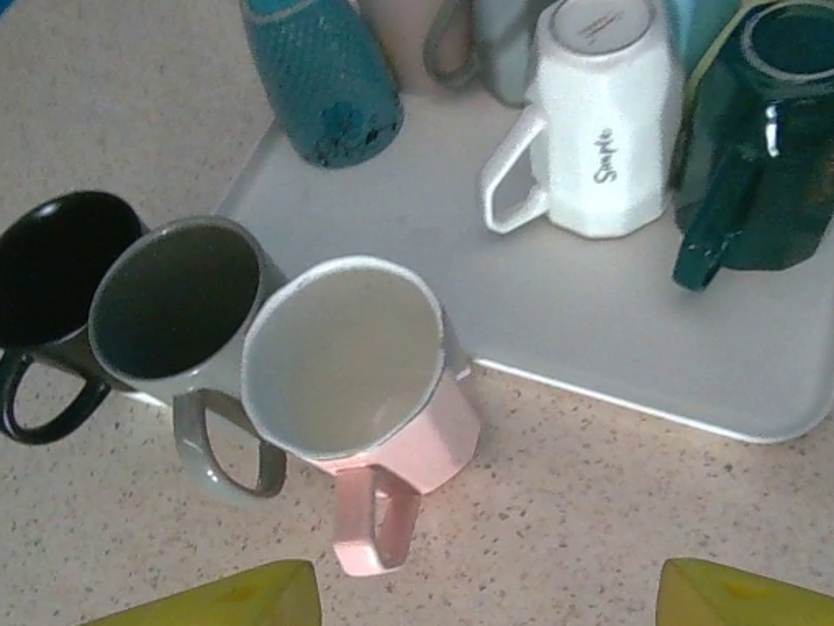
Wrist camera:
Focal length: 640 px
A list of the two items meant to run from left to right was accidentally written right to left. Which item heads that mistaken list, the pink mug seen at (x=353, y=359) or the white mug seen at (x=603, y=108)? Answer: the white mug
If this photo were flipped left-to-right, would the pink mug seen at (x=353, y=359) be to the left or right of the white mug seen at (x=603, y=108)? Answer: right
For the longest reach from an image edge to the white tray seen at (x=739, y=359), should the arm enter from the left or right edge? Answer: left
